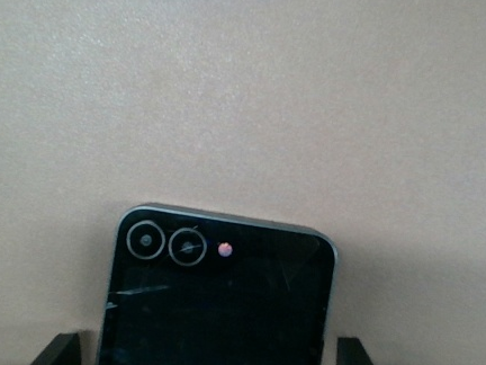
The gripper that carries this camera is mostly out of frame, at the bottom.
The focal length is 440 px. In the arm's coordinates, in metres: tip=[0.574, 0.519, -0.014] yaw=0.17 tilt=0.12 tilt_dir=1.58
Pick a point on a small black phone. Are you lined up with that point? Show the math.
Small black phone: at (212, 344)
Spot straight below the gripper: (212, 347)
Error right in the picture ≈ 0.000 m
Error up in the picture ≈ 0.008 m
Picture right, in the arm's axes = (cos(yaw), sin(yaw)) = (cos(0.17), sin(0.17)) = (0.986, 0.169)
Picture up, in the arm's axes = (-sin(yaw), cos(yaw)) = (-0.169, 0.986)
Move = error right * picture right + error up * picture up = 0.000 * (0.986, 0.169) + 0.008 * (-0.169, 0.986) = (-0.001, 0.008) m
Target = tip + move = (0.574, 0.519) + (-0.001, 0.008) = (0.573, 0.527) m
Distance to move = sqrt((-0.001)^2 + 0.008^2) = 0.008 m
Lined up (within 0.02 m)? 0.008 < 0.02, so yes
